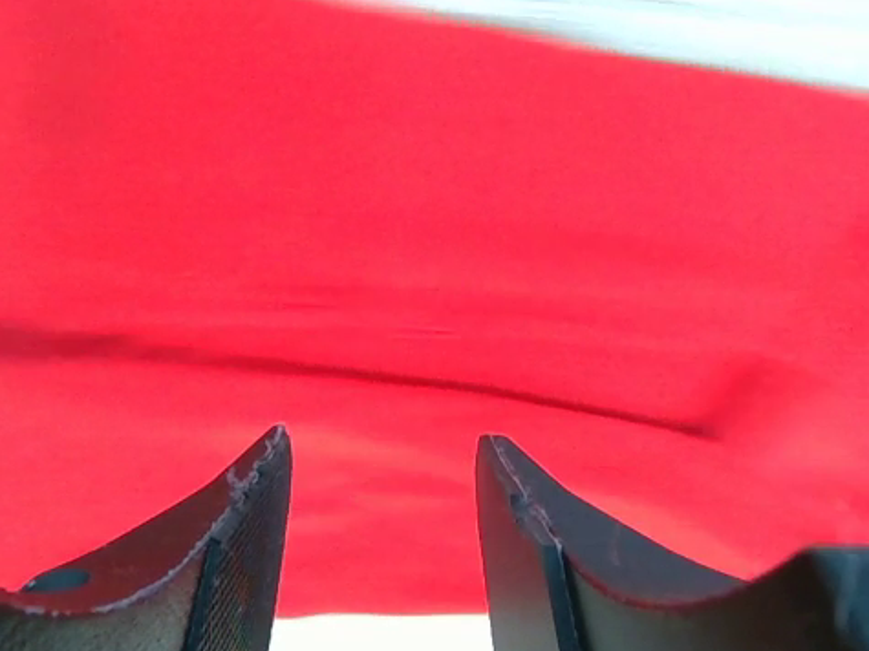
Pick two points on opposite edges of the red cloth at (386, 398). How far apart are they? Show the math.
Real size ≈ 23.5 cm
Edge pixels: (368, 609), (420, 17)
Apparent size = √((420 − 368)² + (609 − 17)²) = 594 px
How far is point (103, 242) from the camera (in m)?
0.240
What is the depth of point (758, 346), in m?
0.307
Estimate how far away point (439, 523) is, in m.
0.304
